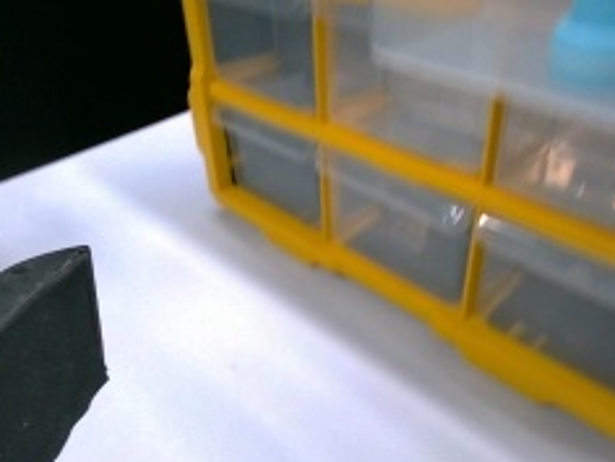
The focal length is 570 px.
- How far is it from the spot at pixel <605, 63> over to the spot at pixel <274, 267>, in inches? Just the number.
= 12.7
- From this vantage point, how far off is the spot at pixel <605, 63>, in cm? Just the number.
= 14.2
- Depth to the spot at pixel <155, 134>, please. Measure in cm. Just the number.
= 65.3
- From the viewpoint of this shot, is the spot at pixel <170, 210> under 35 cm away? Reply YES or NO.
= NO
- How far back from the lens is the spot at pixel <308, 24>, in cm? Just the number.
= 34.0
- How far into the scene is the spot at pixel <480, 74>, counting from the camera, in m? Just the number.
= 0.164
